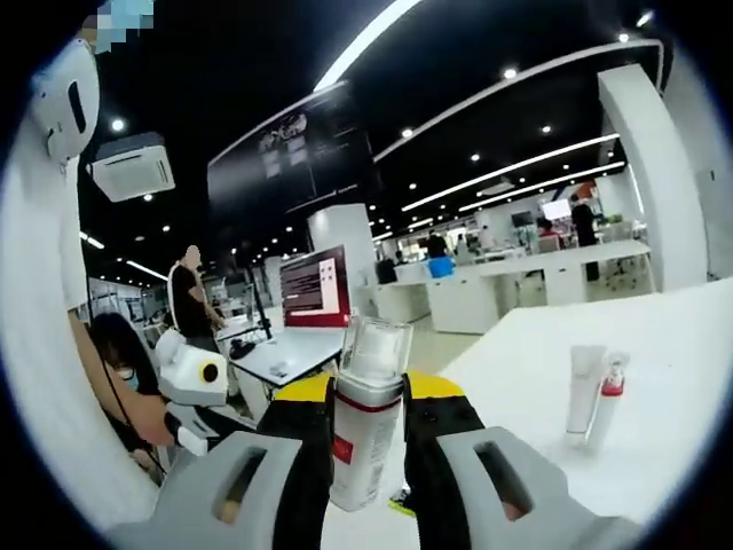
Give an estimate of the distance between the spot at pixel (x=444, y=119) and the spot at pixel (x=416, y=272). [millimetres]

approx. 2260 mm

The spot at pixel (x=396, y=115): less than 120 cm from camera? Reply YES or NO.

NO

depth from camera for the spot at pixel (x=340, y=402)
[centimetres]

approx. 10.4 cm

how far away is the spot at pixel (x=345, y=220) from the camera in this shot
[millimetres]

approx. 4906 mm

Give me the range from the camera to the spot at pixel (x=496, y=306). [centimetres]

approx. 275.2 cm

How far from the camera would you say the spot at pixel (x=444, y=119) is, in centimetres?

approx. 270.3 cm

